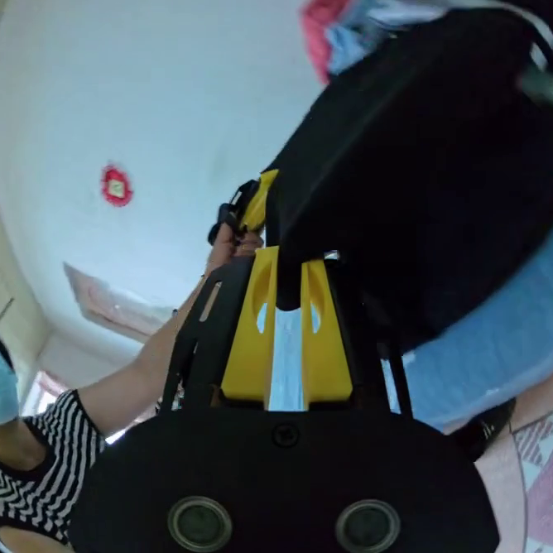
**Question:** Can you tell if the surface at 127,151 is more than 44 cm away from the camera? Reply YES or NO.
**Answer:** YES

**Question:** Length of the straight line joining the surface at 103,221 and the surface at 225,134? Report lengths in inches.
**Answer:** about 39.2 in

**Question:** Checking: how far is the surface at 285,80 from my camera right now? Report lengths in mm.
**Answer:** about 780 mm

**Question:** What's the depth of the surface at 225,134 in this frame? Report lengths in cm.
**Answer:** about 96.2 cm

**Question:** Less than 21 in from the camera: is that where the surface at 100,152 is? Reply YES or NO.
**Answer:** NO

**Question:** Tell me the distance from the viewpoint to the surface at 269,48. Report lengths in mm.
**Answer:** about 676 mm

